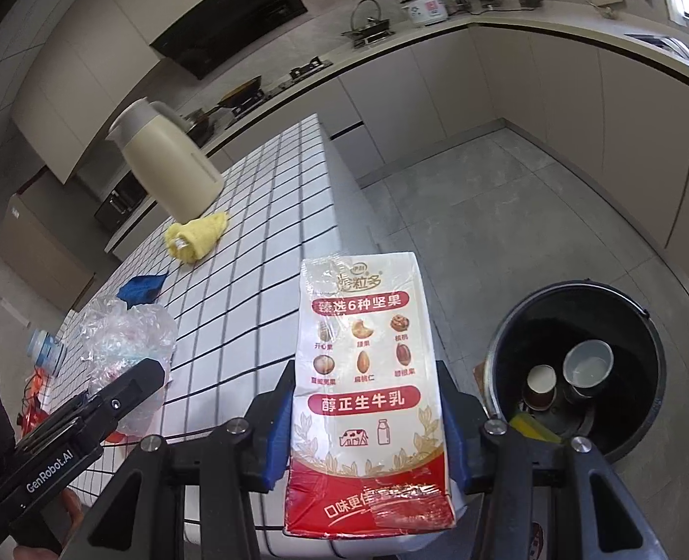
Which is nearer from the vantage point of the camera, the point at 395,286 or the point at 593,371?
the point at 395,286

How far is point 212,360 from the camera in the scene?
0.817 feet

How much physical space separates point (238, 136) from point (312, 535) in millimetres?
1800

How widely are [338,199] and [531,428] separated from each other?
447mm

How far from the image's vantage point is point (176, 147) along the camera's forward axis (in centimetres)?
44.4

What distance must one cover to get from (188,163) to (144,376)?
460 mm

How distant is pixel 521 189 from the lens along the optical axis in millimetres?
1291

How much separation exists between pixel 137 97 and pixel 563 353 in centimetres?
268.0

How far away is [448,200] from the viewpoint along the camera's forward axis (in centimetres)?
149.1

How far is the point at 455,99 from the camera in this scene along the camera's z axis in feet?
4.91

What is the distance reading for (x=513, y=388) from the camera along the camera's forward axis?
1.301 ft

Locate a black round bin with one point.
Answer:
[628, 394]

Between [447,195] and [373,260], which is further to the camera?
[447,195]

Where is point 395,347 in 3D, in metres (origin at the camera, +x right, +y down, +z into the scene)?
(0.017, 0.023, 0.101)

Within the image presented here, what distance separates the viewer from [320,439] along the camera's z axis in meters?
0.09

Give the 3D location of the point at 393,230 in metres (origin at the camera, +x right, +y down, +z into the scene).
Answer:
(0.253, -0.258, 1.546)

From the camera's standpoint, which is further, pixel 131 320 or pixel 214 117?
pixel 214 117

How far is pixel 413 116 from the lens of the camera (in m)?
1.57

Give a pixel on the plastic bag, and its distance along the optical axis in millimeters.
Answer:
(124, 339), 140 millimeters
